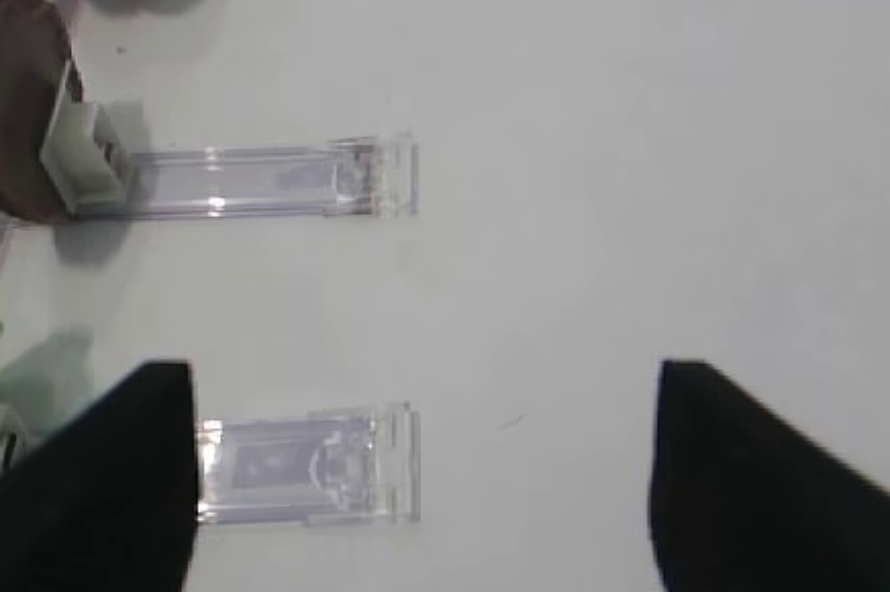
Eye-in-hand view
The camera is 320mm above the work surface.
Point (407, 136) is 0mm above the work surface.
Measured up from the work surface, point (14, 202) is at 44mm.
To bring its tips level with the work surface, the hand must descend 207mm.
